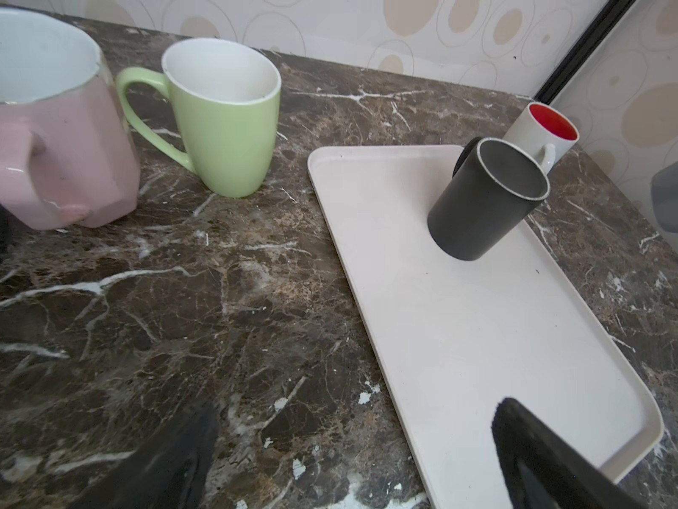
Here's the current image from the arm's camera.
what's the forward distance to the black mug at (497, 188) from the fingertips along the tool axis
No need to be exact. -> 19 cm.
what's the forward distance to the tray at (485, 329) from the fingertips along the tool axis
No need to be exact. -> 16 cm.
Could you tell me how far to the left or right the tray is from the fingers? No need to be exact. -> Right: 14 cm.
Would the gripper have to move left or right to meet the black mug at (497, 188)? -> Right.
